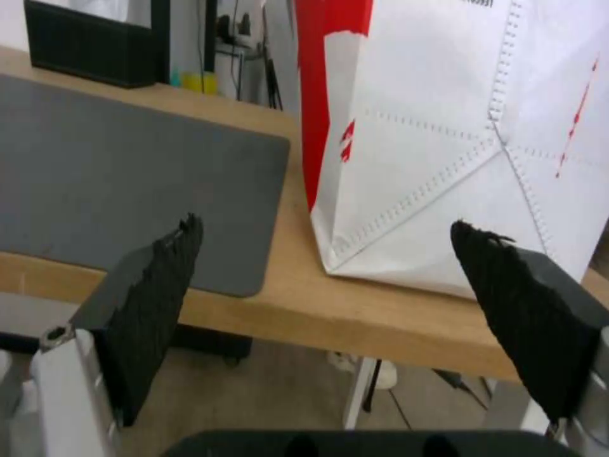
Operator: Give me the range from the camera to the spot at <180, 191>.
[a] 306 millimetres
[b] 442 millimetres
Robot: [a]
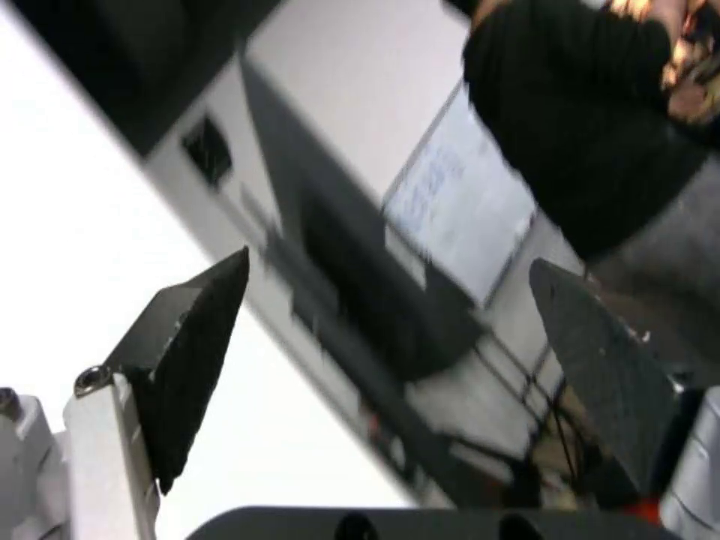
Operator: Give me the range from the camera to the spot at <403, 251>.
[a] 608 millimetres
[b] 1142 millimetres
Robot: [a]
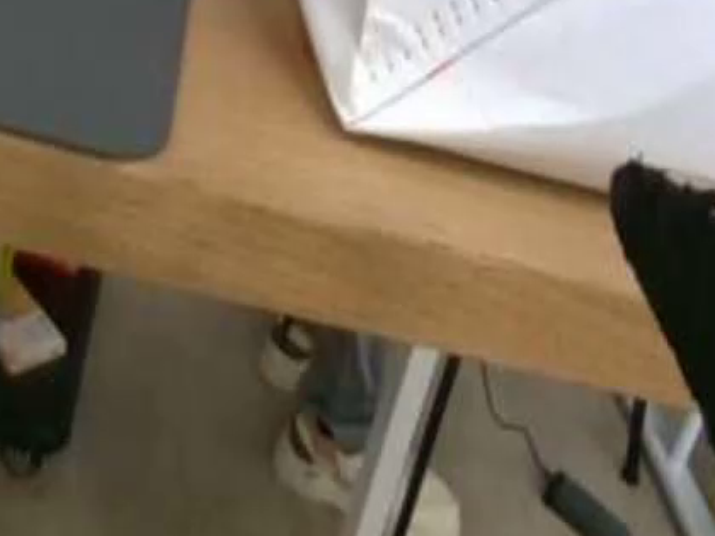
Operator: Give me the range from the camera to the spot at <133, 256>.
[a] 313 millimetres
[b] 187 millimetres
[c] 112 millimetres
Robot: [b]
